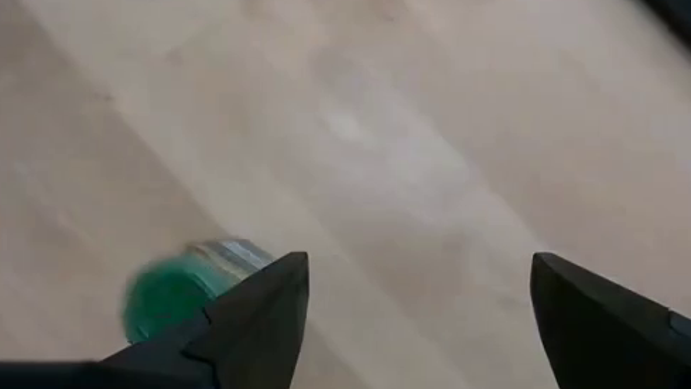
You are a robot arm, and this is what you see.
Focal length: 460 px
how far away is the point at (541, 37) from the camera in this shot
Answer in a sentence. From where the picture was taken, the point at (541, 37) is about 289 mm away.
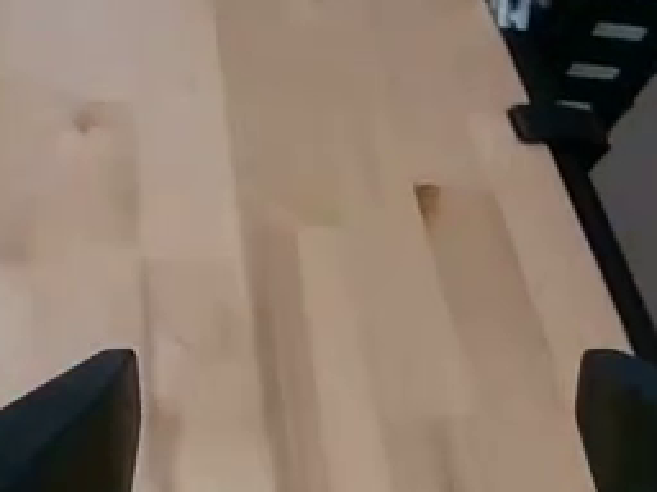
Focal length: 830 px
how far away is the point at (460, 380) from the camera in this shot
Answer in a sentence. From where the picture was taken, the point at (460, 380) is about 370 mm away.
